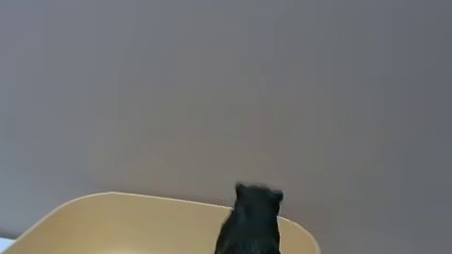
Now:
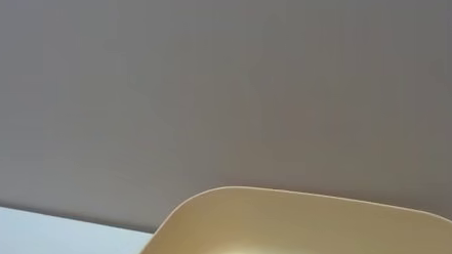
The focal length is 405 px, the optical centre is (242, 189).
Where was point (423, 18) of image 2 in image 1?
[267, 54]
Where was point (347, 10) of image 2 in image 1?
[212, 42]
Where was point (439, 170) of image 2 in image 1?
[285, 178]
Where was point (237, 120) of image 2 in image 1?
[123, 127]
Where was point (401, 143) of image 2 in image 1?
[256, 154]
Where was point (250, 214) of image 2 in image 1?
[131, 215]
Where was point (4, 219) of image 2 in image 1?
out of view
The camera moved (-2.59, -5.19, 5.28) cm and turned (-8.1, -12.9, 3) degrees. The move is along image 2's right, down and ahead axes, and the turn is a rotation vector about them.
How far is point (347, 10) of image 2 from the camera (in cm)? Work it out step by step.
In image 1: (212, 42)
Lens distortion: small
With the camera's turn undone = (212, 42) rotated by (8.1, 12.9, -3) degrees = (295, -29)
Disparity in x = 295 - 347 = -52 px
Pixels from centre = 295 - 242 = 53 px
Depth = (focal length * move right - pixels from centre * move ahead) / disparity = (405 * (-2.59) - 53 * 5.28) / (-52) = (-1048.95 - 279.84) / (-52) = -1328.79 / (-52) = 25.6 cm
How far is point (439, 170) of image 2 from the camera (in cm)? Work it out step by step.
In image 1: (285, 178)
Lens distortion: small
With the camera's turn undone = (285, 178) rotated by (8.1, 12.9, -3) degrees = (380, 113)
Disparity in x = 380 - 439 = -59 px
Pixels from centre = 380 - 242 = 138 px
Depth = (focal length * move right - pixels from centre * move ahead) / disparity = (405 * (-2.59) - 138 * 5.28) / (-59) = (-1048.95 - 728.64) / (-59) = -1777.59 / (-59) = 30.1 cm
